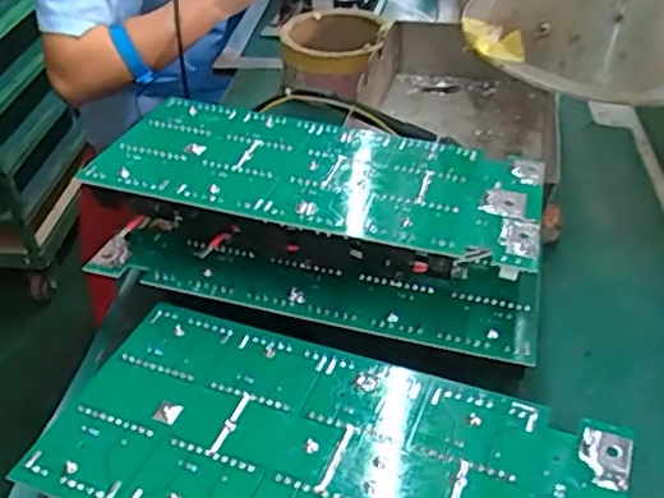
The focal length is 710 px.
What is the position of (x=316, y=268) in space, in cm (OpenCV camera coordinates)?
(-1.1, 1.3, 46.9)

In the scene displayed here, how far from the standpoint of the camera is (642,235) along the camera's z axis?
58.1cm

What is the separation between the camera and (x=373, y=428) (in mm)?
371

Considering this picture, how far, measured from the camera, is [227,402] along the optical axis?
392mm

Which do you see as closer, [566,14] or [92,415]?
[92,415]

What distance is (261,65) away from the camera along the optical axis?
0.876 metres

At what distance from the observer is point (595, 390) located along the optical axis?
1.504 ft

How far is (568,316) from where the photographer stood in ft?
1.706

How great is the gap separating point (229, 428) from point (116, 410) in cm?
6.5

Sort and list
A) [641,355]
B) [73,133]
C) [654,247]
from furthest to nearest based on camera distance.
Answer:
[73,133] > [654,247] > [641,355]

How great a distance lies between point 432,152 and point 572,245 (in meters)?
0.164

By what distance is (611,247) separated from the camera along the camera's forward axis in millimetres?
578

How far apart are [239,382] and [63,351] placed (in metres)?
1.447

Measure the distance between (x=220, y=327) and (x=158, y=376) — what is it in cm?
4.9

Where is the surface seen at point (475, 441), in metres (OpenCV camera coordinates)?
(0.073, 0.098, 0.362)

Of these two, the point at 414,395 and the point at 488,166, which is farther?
the point at 488,166

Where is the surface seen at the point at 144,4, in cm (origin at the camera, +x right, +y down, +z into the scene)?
(-24.6, -32.1, 93.1)

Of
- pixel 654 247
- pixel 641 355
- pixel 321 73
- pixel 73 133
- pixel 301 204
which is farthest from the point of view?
pixel 73 133

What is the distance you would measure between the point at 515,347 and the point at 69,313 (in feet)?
4.856

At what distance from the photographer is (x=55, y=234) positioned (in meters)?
1.637

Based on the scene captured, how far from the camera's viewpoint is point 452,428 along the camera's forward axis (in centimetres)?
36.9

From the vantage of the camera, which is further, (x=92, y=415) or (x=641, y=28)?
(x=641, y=28)

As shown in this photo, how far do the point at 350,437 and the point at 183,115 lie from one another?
0.934ft
